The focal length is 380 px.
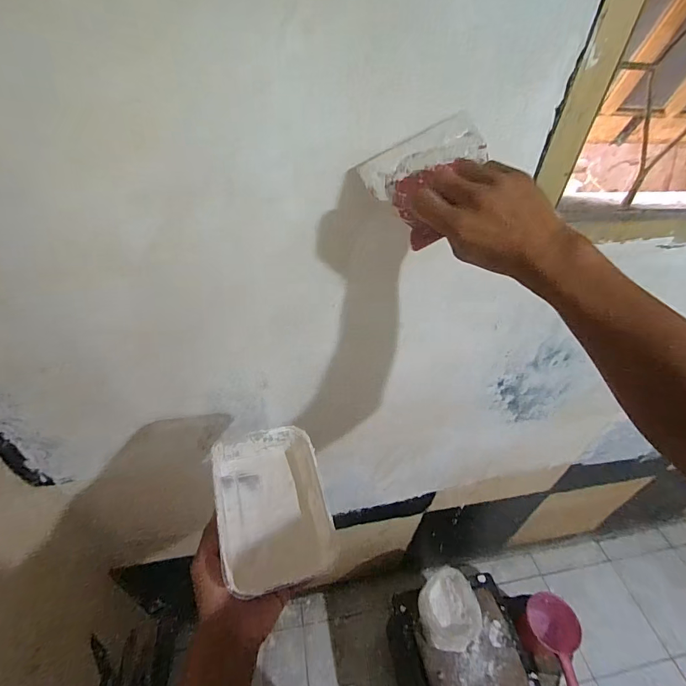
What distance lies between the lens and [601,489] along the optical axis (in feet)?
4.614

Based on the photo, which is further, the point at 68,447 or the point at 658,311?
the point at 68,447

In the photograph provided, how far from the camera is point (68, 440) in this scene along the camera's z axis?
60.0 centimetres

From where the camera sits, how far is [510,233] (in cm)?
31.6

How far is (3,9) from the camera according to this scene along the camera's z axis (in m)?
0.273

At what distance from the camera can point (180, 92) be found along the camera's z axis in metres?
0.331

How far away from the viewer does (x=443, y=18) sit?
1.097 feet

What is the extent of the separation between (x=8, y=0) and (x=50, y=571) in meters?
0.790

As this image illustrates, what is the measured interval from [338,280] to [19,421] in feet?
1.614

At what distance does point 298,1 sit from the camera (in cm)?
30.5

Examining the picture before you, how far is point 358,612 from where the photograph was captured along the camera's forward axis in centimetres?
124.8

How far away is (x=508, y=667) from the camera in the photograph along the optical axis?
2.951ft

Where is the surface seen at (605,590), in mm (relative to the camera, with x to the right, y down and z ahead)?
(934, 879, 1366)

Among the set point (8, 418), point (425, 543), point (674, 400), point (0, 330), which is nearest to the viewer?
point (674, 400)

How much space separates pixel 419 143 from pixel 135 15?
0.847 feet

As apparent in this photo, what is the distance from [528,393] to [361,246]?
50.7cm

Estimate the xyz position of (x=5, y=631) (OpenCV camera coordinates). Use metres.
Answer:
(-0.491, 0.419, 0.558)

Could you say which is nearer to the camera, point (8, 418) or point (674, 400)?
point (674, 400)

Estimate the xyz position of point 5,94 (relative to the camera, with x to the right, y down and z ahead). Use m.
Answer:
(-0.273, -0.201, 0.310)

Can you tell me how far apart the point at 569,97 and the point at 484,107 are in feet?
0.329

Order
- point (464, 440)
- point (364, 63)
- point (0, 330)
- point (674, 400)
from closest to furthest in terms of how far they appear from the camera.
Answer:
point (674, 400) < point (364, 63) < point (0, 330) < point (464, 440)

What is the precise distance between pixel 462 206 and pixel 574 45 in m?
0.218
